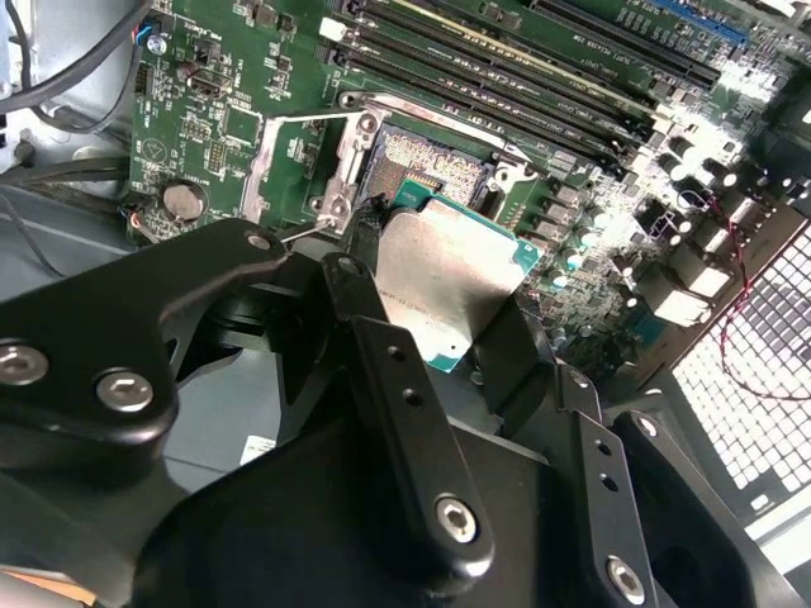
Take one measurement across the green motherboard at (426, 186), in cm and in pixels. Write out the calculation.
True size ≈ 30.3 cm
Endpoints: (131, 186), (726, 186)
Apparent size = 726 - 131 = 595 px
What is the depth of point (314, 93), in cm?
23.2
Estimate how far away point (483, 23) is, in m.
0.212
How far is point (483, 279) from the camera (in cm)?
14.3
